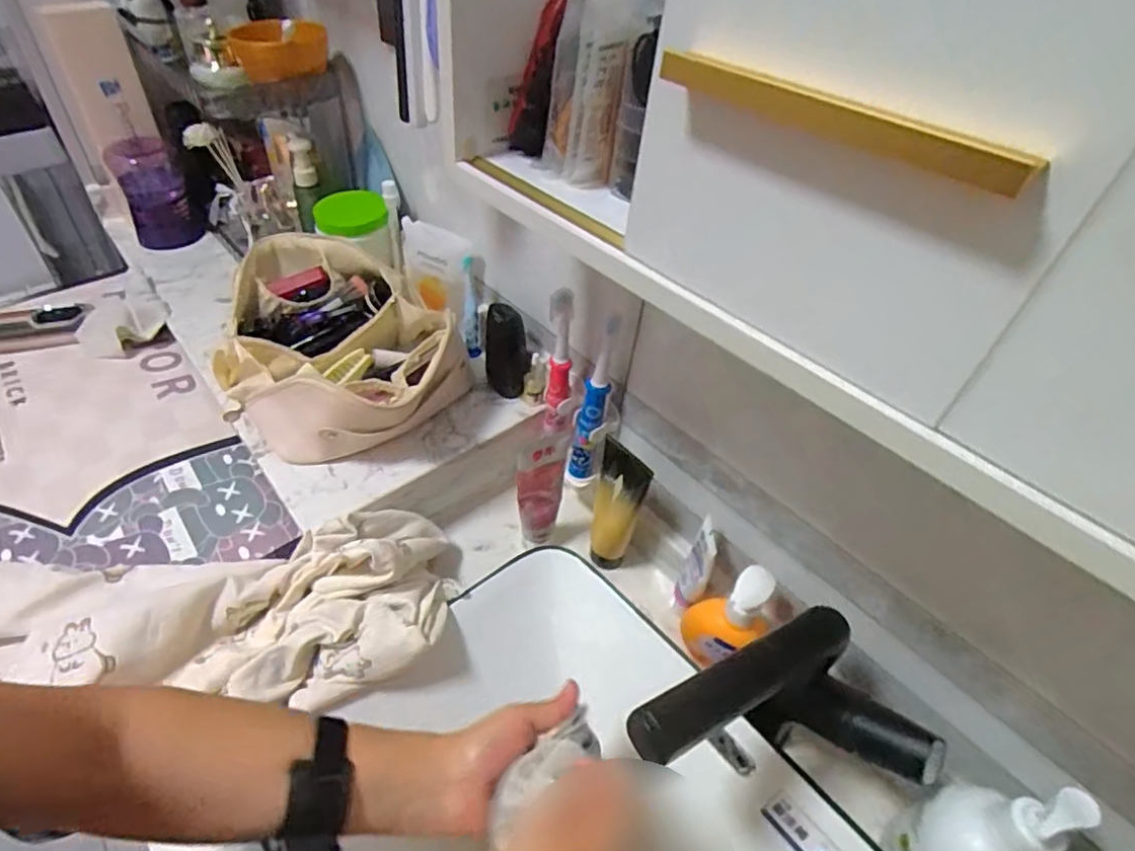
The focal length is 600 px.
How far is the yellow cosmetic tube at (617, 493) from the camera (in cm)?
60.7
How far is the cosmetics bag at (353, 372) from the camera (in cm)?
66.9
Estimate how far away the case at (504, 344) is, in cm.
66.5
